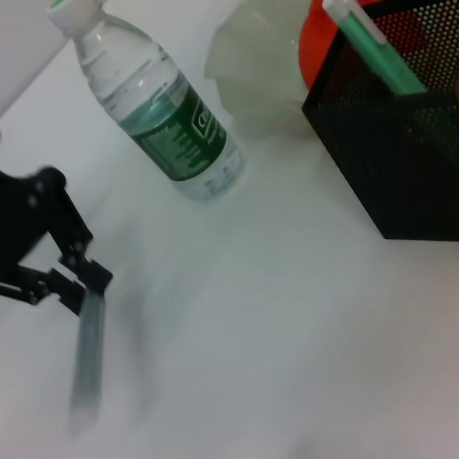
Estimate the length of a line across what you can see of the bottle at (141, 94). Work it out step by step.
Physical size ≈ 5.8 cm
Endpoints: (112, 118), (177, 66)
Size in the image = √((177 - 112)² + (118 - 66)²) = 83 px
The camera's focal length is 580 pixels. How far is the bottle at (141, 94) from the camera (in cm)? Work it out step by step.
Distance = focal length · physical size / size in the image = 580 · 5.8 / 83 = 40.5 cm
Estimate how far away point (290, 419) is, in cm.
30.8
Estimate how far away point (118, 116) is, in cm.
40.6
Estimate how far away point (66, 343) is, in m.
0.452
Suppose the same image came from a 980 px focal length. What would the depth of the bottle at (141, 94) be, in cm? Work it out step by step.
Distance = focal length · physical size / size in the image = 980 · 5.8 / 83 = 68.5 cm
